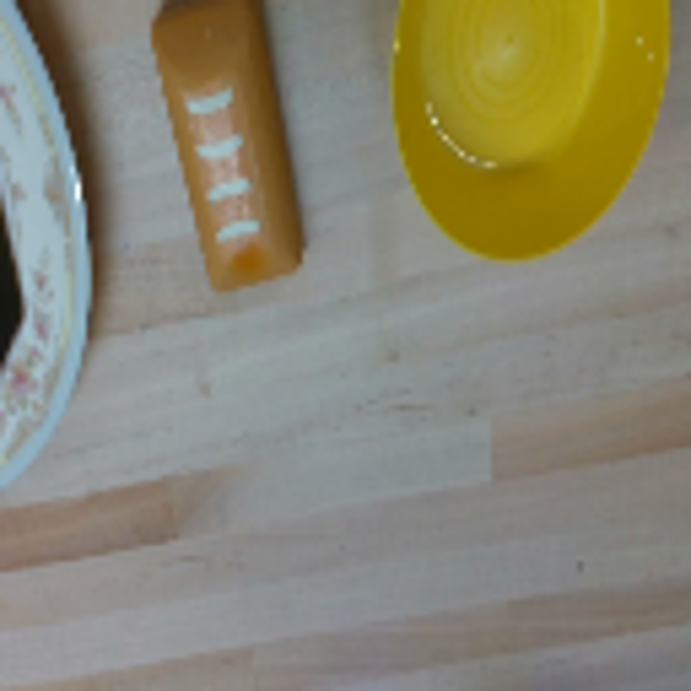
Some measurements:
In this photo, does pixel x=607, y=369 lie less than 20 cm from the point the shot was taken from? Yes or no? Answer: no
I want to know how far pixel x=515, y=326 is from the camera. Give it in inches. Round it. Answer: about 15 in
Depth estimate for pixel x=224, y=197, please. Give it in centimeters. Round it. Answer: about 33 cm
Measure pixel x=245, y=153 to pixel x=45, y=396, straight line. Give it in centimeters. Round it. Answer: about 16 cm
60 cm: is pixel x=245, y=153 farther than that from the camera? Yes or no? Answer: no
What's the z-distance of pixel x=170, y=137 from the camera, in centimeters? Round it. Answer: about 34 cm
